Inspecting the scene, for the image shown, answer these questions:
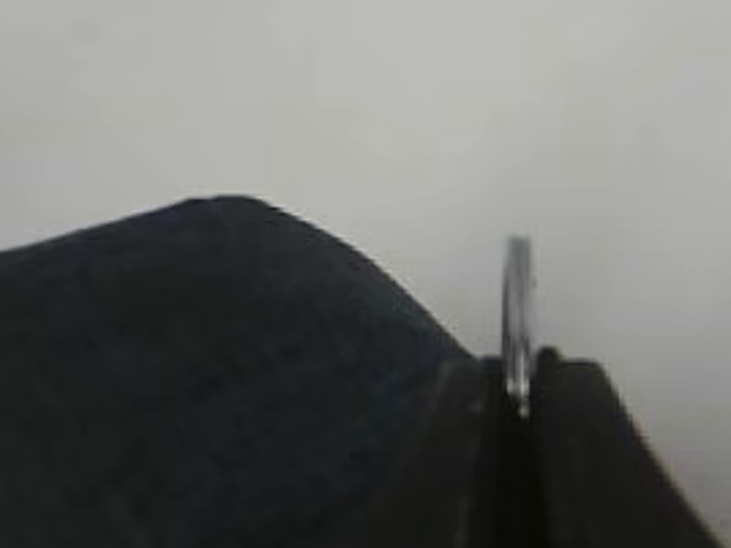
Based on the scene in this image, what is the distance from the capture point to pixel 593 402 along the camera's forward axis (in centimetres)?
10.8

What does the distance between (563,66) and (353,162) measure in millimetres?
66

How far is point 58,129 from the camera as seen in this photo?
15.31 inches

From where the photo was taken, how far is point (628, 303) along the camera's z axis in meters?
0.341

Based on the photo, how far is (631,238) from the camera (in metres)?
0.349

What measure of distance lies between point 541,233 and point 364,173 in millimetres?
53

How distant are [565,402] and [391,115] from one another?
0.275 metres

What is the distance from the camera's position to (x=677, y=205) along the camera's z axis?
0.352 m

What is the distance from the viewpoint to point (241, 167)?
0.375 meters

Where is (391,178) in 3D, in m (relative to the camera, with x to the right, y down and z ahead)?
(0.007, -0.026, 0.367)

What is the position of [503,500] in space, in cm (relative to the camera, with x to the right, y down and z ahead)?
(1.0, 1.7, 10.1)

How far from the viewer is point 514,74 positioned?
1.240 ft

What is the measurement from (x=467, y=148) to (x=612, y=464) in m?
0.276

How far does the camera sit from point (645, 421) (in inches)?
12.83

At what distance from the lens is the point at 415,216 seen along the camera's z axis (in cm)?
36.1

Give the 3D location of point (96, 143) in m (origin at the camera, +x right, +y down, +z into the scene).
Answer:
(-0.074, -0.037, 0.385)
